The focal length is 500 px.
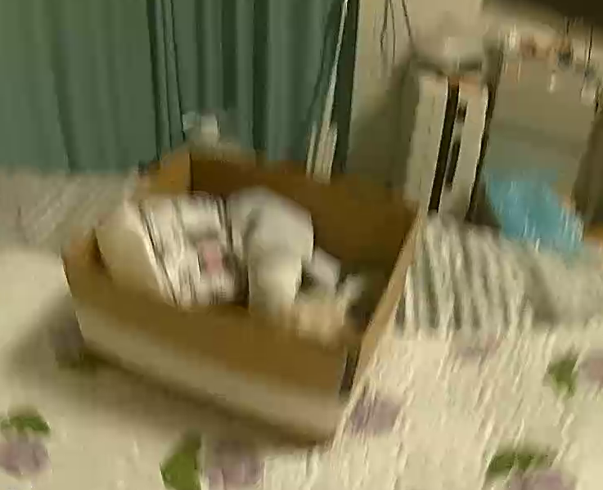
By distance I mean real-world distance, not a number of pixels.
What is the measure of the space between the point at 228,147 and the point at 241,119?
0.606 m

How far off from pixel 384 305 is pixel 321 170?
6.130 feet

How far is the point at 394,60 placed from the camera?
1.991 meters

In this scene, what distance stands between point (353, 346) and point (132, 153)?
199.4cm

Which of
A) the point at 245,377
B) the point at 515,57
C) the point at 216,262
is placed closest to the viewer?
the point at 245,377

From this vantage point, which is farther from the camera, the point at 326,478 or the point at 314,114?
the point at 314,114

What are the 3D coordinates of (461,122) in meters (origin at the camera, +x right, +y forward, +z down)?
(0.556, 1.671, -0.444)

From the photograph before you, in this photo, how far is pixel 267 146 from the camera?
2.299m

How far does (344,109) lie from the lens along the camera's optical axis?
213.8 centimetres

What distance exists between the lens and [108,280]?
30.4 cm

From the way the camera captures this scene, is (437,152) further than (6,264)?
Yes

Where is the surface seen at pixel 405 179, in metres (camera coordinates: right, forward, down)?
(0.385, 1.850, -0.252)

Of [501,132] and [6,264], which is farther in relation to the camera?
[501,132]

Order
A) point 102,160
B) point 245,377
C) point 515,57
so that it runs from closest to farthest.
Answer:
point 245,377 → point 515,57 → point 102,160

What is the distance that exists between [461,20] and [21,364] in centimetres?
196.2

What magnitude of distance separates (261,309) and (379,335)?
3.99 inches

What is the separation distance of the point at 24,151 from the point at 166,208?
1.291m

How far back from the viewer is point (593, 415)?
1.010 ft

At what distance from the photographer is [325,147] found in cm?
210.6

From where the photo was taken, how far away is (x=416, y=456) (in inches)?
12.76

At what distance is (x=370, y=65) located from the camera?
2.029 metres

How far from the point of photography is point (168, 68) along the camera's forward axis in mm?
2118

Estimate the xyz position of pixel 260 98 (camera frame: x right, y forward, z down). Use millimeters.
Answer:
(-169, 2199, -662)
